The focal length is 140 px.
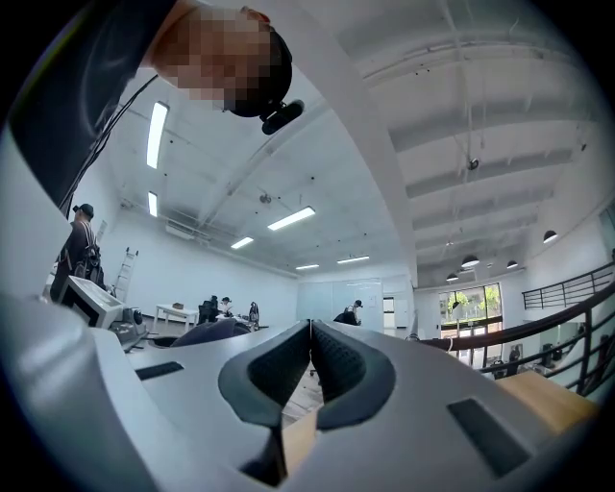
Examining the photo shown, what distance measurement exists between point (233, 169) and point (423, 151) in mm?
3521

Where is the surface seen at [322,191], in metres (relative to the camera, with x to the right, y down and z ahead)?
(0.256, -1.295, 3.108)

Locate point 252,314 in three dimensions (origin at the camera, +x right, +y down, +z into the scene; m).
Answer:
(-1.355, 1.509, 3.040)

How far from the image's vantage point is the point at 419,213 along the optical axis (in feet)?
11.16

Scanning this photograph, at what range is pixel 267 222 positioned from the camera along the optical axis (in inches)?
172.17

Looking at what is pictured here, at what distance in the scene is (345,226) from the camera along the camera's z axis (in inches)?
172.08

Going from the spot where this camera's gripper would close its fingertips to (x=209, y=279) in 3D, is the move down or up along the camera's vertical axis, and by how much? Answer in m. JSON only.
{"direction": "down", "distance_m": 0.985}

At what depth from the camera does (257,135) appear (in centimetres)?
181.3

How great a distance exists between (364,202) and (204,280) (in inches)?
216.86

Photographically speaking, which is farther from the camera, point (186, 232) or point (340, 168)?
point (186, 232)

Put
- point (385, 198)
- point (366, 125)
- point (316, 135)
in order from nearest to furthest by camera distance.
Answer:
point (366, 125)
point (385, 198)
point (316, 135)

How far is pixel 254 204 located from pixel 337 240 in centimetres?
314.7

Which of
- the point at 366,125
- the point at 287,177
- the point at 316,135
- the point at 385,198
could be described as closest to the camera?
the point at 366,125

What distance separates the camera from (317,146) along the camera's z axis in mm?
2096

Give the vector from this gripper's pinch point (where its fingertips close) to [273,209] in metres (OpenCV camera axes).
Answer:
(-1.003, -1.139, 3.636)

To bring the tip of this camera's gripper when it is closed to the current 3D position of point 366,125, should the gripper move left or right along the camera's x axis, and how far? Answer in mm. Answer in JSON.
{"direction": "right", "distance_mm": 318}

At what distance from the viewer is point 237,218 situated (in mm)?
4188

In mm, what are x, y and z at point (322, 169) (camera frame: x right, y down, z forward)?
(217, -1517, 2540)

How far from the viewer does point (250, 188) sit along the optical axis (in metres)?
3.05

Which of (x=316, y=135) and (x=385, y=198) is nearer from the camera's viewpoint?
(x=385, y=198)

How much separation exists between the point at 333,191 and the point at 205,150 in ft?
8.80

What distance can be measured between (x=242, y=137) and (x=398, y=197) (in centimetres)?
236.3

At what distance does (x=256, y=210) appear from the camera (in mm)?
3829

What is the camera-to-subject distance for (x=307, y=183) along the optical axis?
2890 millimetres

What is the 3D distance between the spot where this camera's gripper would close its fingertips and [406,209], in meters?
1.56

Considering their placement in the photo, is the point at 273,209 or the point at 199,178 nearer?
the point at 199,178

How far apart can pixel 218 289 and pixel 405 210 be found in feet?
18.40
